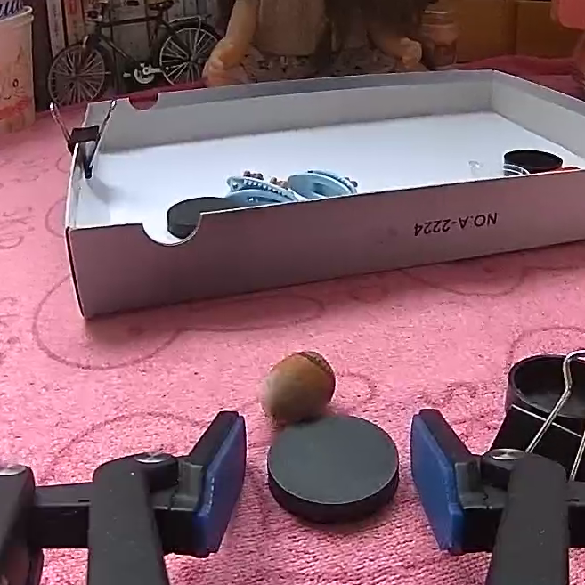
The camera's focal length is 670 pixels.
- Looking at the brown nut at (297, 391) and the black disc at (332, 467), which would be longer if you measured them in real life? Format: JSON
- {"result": "black disc"}
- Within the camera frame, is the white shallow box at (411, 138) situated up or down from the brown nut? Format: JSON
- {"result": "up"}
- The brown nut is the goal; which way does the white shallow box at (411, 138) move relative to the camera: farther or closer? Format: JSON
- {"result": "closer"}
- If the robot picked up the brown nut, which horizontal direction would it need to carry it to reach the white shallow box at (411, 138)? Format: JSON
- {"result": "right"}
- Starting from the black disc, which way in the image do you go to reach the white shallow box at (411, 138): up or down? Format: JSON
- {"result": "up"}
